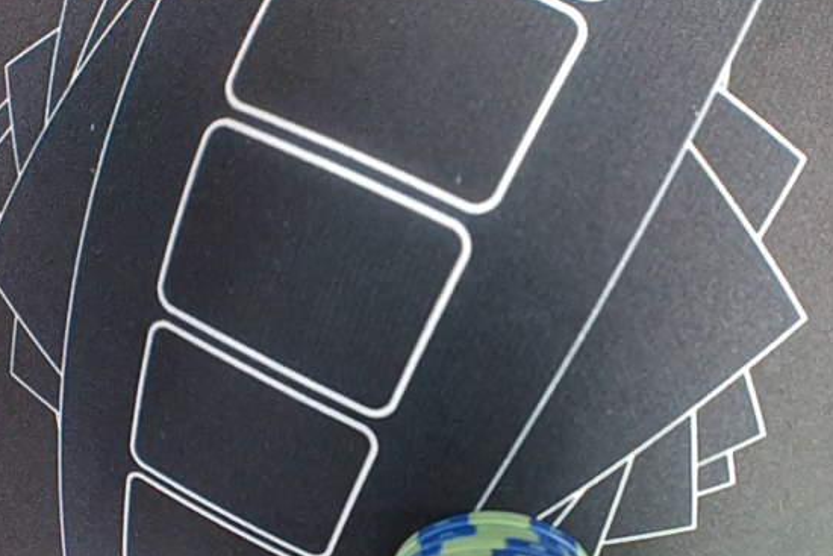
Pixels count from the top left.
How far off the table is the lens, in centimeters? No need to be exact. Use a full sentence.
The camera is 7 cm above the table.

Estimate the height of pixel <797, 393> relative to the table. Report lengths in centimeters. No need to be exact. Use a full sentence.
Pixel <797, 393> is 0 cm above the table.

